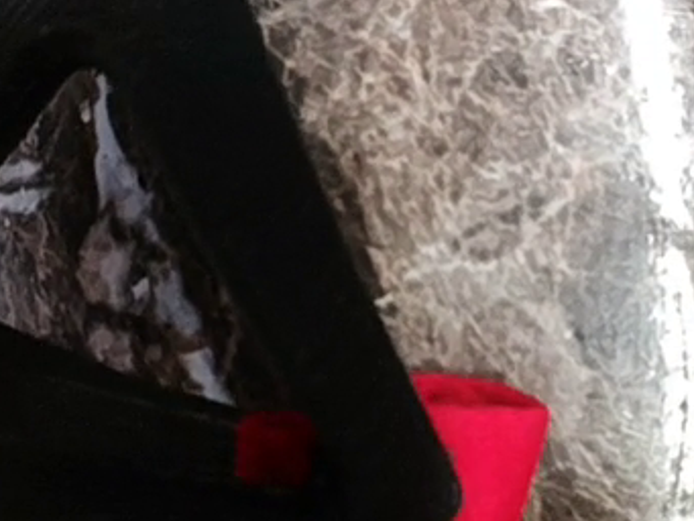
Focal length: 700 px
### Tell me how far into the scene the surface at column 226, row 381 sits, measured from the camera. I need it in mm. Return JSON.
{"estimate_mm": 105}

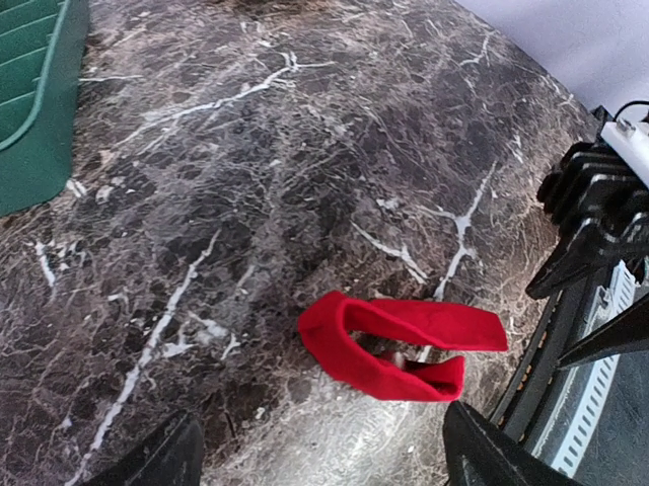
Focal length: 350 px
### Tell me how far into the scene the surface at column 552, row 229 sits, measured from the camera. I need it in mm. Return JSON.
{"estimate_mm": 301}

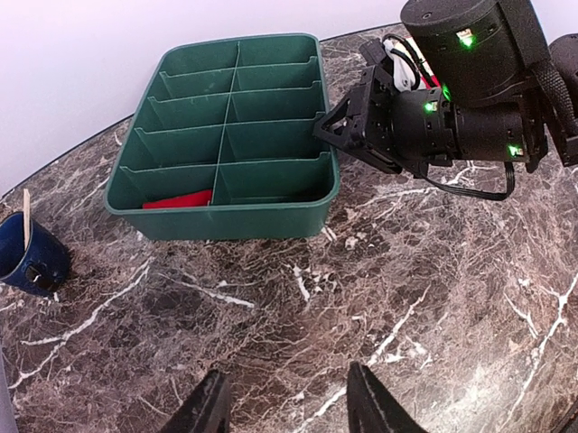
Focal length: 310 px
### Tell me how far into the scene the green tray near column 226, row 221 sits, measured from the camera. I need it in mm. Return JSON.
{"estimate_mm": 289}

